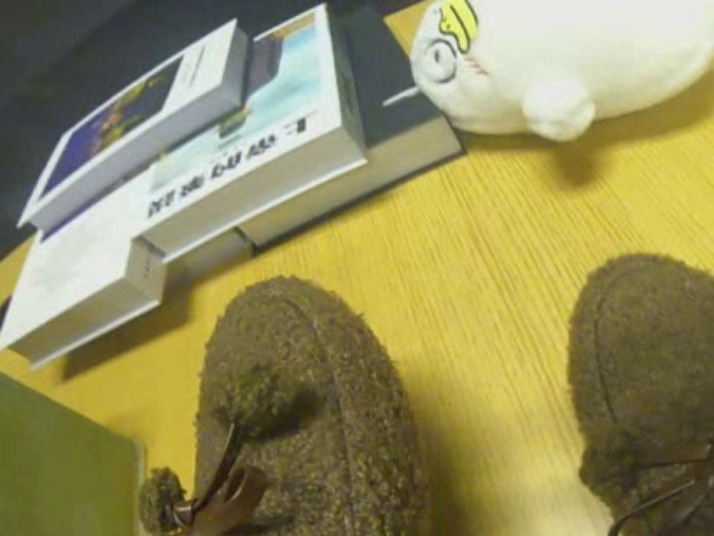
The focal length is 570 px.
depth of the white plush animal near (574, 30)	27 cm.
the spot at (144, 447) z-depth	34 cm.
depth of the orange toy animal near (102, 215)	Can't see any orange toy animal.
